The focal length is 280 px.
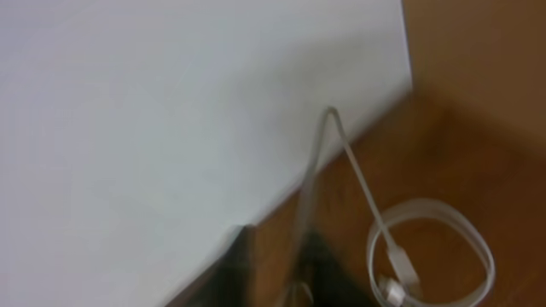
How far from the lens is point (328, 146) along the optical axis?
37.5 cm

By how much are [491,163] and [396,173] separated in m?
0.10

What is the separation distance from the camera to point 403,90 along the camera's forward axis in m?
0.39

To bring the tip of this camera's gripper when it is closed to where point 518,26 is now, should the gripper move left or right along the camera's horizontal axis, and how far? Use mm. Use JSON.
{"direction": "right", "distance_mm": 205}

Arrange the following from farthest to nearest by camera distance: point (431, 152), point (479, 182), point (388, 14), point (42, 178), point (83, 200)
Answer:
point (431, 152), point (479, 182), point (388, 14), point (83, 200), point (42, 178)

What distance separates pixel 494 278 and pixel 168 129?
1.139ft

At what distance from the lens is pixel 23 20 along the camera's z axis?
167 millimetres

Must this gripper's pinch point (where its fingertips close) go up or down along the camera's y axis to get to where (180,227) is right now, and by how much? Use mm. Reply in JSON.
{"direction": "down", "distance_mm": 53}

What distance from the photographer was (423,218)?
328mm

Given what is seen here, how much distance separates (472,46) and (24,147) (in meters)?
0.40

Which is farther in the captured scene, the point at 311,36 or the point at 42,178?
the point at 311,36

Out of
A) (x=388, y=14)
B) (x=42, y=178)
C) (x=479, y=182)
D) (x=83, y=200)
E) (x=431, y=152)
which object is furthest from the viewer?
(x=431, y=152)

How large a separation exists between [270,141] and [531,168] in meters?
0.29

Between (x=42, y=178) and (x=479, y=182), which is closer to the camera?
(x=42, y=178)

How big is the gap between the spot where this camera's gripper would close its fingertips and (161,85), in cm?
18.1

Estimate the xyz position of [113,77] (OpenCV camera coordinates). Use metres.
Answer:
(-0.117, -0.056, 0.205)

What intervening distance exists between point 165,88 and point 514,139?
38.2cm

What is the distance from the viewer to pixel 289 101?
0.979 ft

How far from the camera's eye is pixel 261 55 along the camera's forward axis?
0.25 m

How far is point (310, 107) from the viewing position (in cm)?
31.7

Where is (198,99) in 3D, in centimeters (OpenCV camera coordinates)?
(-6.4, -4.7, 24.7)

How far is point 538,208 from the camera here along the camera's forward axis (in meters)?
0.28

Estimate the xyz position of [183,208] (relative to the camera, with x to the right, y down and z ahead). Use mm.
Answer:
(-97, 63, 309)

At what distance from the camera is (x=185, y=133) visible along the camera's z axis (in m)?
0.26

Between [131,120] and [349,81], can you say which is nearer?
[131,120]

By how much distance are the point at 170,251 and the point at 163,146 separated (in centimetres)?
15.2

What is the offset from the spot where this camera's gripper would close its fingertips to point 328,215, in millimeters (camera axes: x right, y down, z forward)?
(80, 53, 291)
